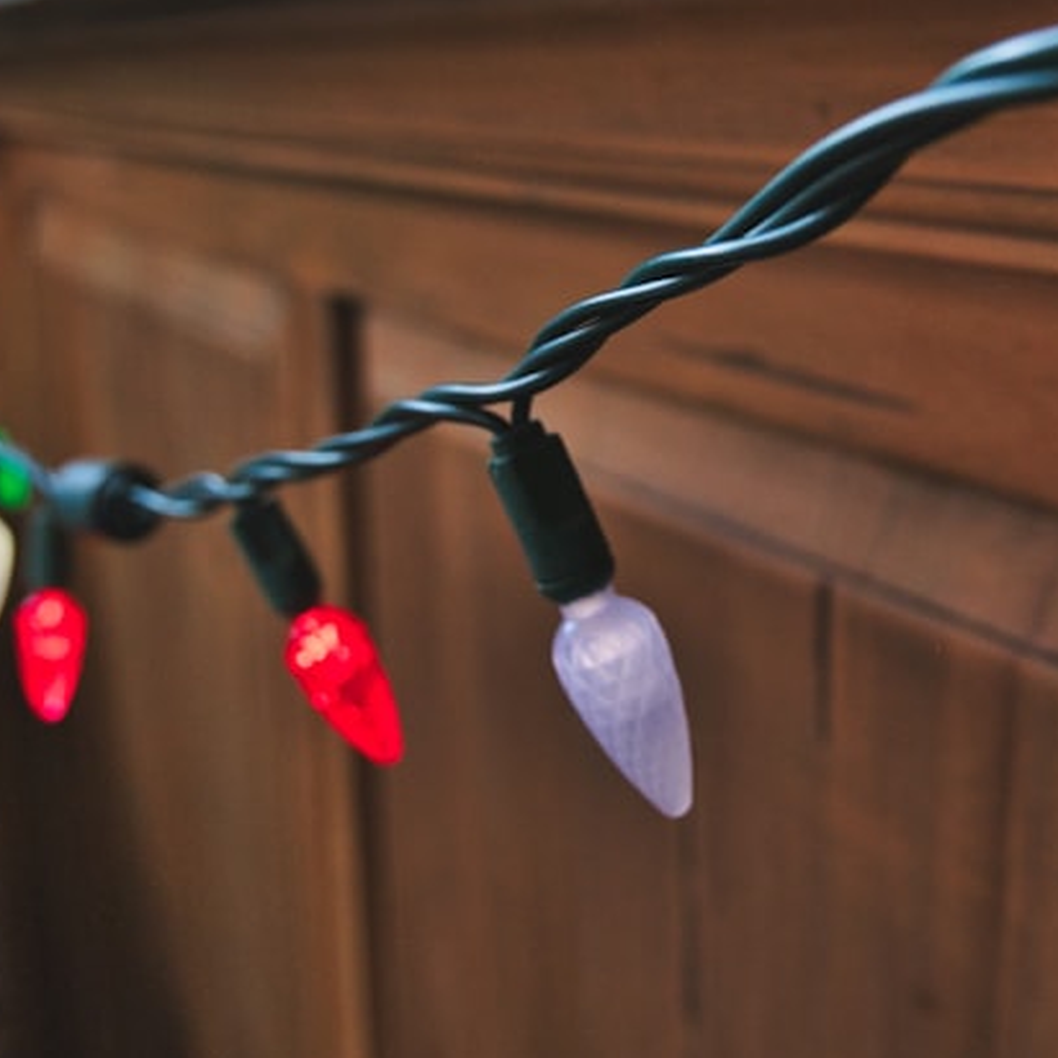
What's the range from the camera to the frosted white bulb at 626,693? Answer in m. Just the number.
0.223
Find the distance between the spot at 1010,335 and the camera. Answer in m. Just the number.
0.306
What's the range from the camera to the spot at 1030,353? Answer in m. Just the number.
0.303
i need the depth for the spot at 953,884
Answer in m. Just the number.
0.332
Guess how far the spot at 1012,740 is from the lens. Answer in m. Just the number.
0.315
